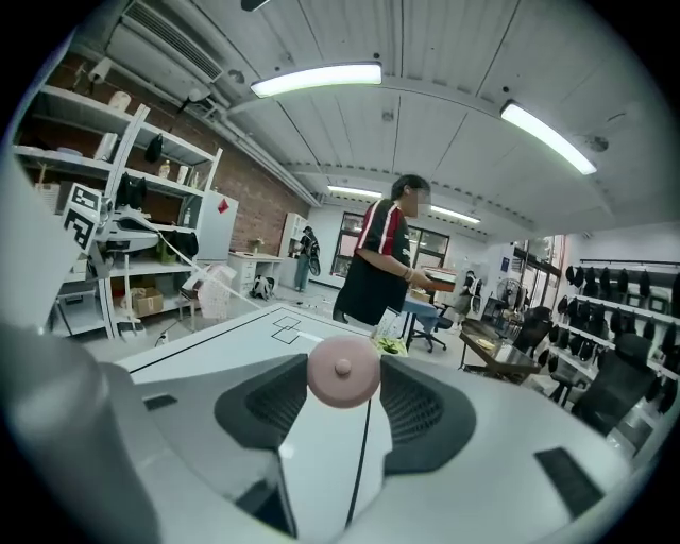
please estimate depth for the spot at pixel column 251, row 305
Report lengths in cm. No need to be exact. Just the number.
238
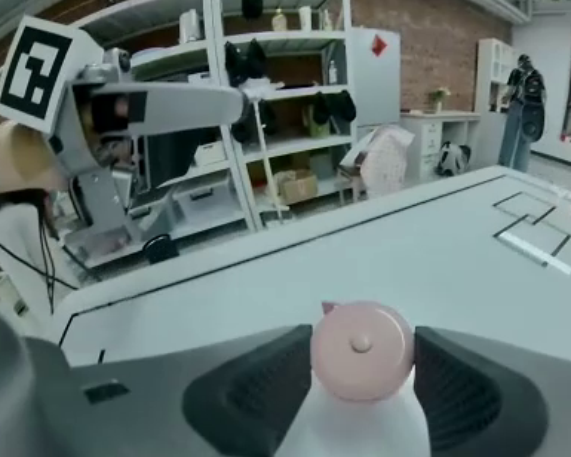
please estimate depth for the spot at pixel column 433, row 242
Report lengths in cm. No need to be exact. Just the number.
19
